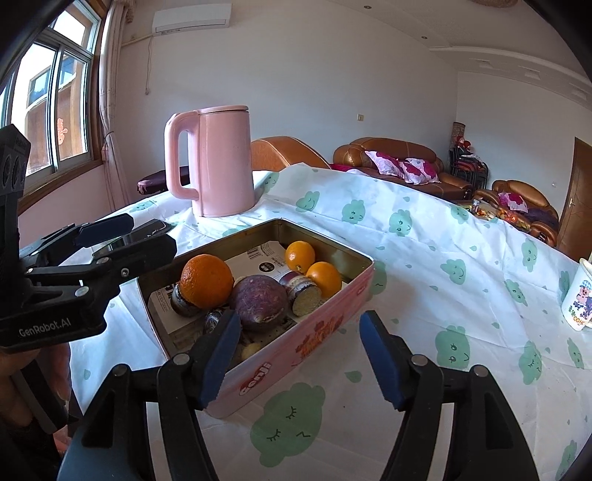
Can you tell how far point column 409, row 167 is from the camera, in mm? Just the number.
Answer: 2411
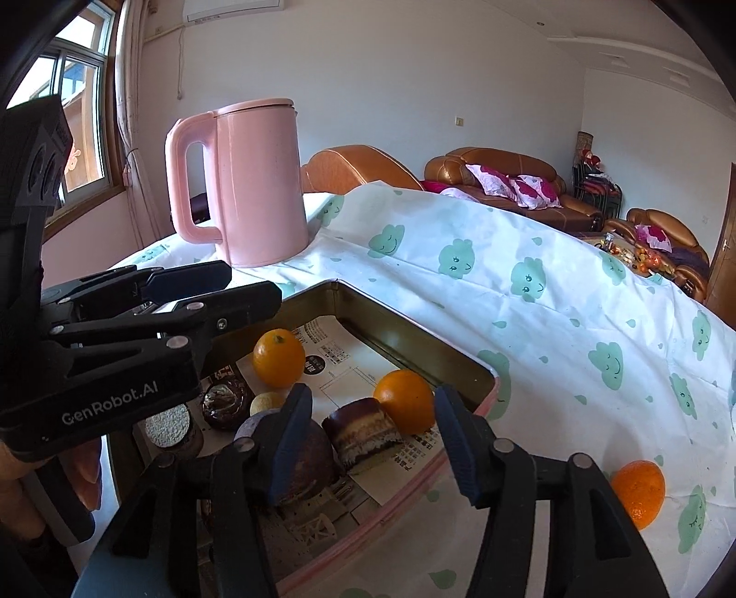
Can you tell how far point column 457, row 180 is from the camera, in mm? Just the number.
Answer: 2139
